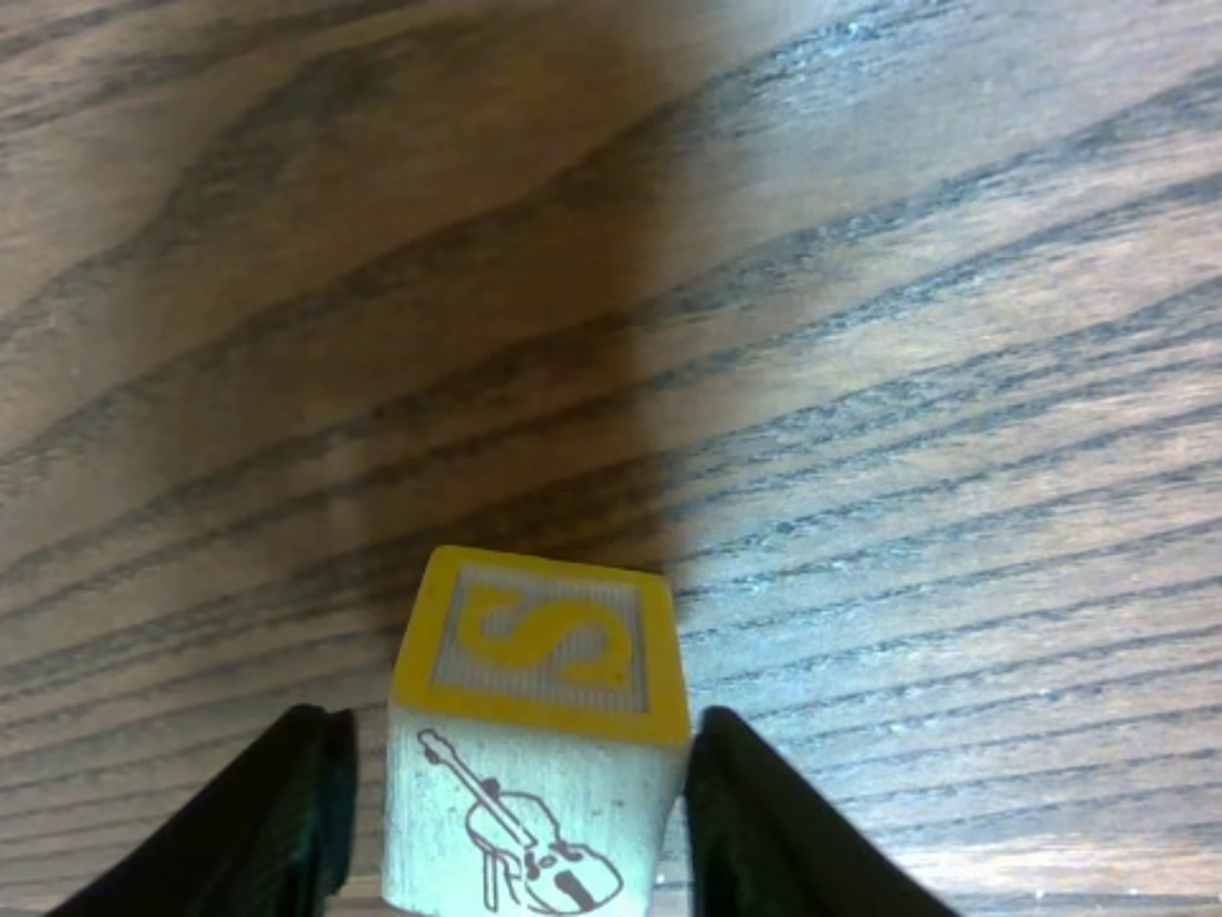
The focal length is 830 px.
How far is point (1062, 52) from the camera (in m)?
0.077
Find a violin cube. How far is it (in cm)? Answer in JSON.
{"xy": [538, 709], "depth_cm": 8.3}
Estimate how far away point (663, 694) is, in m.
0.086
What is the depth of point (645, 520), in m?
0.104
